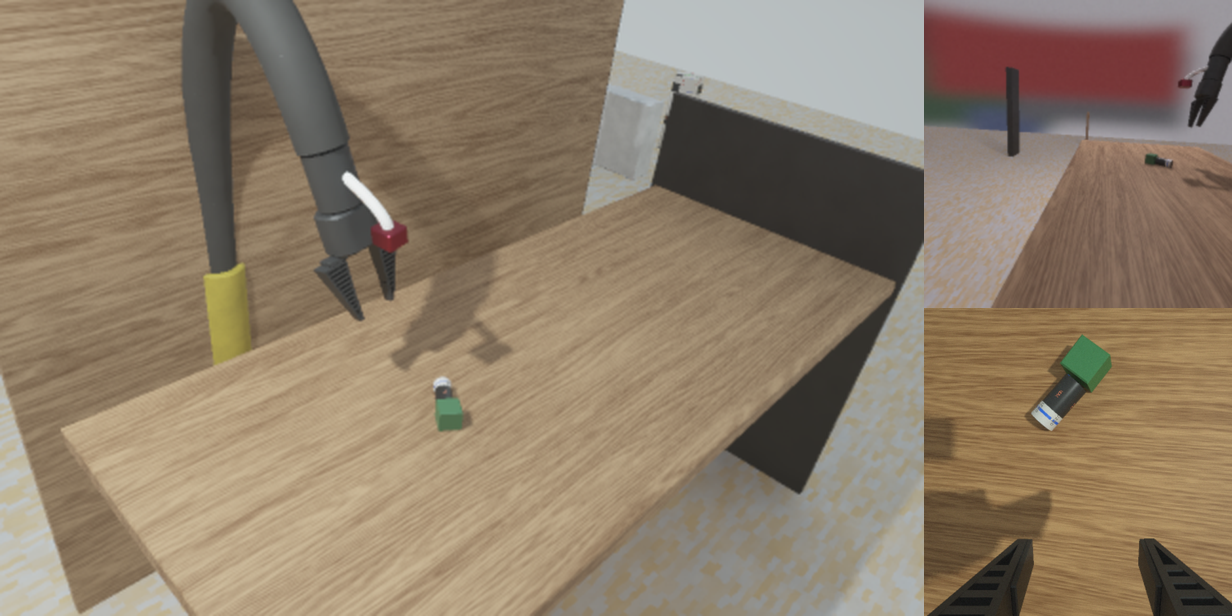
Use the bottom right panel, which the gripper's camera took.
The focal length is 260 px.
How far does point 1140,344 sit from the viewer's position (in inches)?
9.61

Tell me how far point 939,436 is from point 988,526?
0.111m

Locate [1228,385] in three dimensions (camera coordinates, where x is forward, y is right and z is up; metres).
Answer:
(0.231, 0.137, 0.070)

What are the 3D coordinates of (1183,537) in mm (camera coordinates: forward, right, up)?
(238, 97, -68)

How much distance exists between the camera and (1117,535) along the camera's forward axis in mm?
249

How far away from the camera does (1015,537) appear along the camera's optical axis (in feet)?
0.875

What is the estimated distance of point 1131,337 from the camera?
9.67 inches

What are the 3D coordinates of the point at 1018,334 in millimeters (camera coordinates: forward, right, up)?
(266, -62, 134)

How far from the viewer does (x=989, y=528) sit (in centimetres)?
27.2

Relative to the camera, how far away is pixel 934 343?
28.3cm

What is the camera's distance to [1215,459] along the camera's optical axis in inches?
9.17

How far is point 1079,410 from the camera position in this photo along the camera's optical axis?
0.836 ft

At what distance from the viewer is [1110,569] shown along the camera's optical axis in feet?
0.820
